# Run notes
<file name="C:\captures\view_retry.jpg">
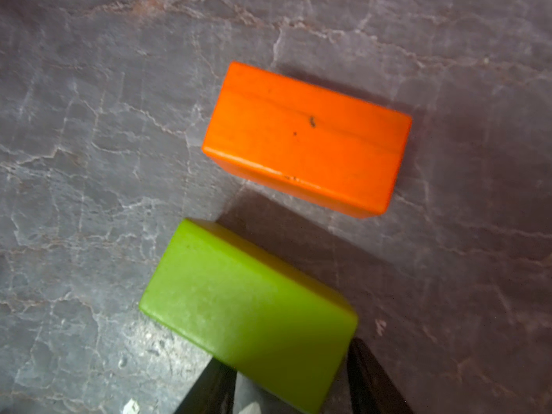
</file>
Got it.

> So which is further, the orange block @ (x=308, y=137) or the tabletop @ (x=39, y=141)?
tabletop
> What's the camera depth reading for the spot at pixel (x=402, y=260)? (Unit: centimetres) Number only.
10.2
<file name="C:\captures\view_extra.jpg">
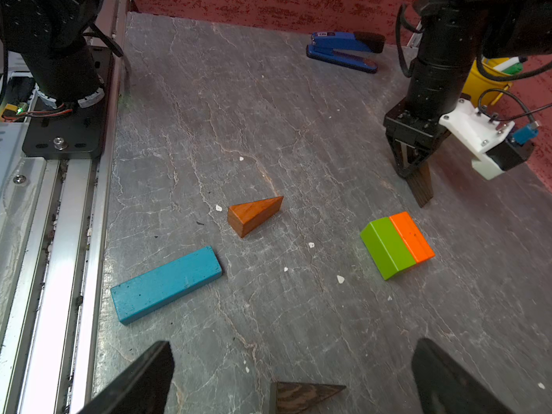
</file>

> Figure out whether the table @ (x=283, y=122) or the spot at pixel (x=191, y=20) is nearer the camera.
table @ (x=283, y=122)
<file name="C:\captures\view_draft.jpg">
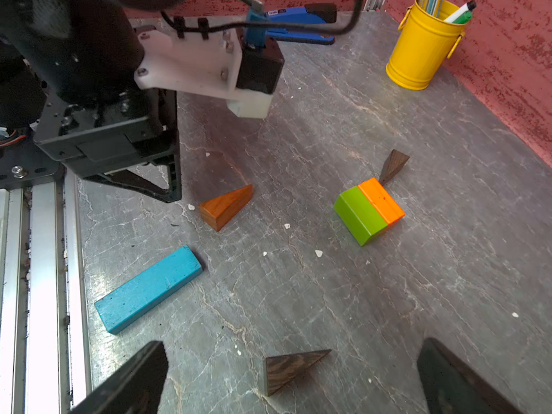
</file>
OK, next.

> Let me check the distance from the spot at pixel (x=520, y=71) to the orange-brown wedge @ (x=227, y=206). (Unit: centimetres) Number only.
59.4
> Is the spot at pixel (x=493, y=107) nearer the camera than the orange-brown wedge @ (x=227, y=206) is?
Nope.
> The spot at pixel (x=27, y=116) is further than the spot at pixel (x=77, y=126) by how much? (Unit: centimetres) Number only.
15.7
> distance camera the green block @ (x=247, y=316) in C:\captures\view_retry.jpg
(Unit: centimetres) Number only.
7.7
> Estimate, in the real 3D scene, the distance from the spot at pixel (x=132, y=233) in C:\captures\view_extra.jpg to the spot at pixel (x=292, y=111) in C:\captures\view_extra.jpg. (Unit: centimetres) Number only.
28.9
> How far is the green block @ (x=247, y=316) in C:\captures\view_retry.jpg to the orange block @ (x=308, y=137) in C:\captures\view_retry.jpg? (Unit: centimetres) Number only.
5.3
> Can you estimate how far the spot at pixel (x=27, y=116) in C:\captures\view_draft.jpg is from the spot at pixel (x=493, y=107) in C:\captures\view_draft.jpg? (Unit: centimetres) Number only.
77.7
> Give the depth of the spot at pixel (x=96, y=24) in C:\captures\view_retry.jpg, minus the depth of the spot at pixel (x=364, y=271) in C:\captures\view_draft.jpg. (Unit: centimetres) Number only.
-17.6
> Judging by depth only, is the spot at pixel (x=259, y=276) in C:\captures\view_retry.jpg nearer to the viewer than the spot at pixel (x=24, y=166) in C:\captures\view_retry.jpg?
Yep.
